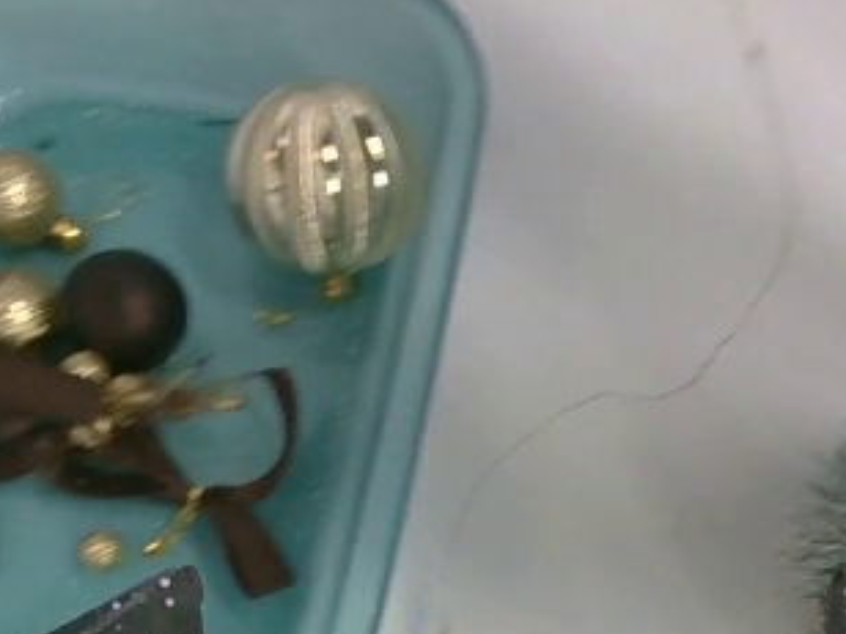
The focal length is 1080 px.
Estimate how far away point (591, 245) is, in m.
0.47
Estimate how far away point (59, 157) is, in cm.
45.7
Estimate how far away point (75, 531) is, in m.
0.40
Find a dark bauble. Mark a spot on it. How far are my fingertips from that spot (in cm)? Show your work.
Where the fingertips would meet: at (512, 591), depth: about 14.9 cm
Dark bauble: at (122, 303), depth: about 39.2 cm
Ahead = object depth - fingertip depth = 39.2 - 14.9 = 24.3 cm
Right of the fingertips: about -14.6 cm
Down from the fingertips: about -7.7 cm
Distance = sqrt(ahead^2 + right^2 + down^2) = sqrt(24.3^2 + (-14.6)^2 + (-7.7)^2) = 29.4 cm
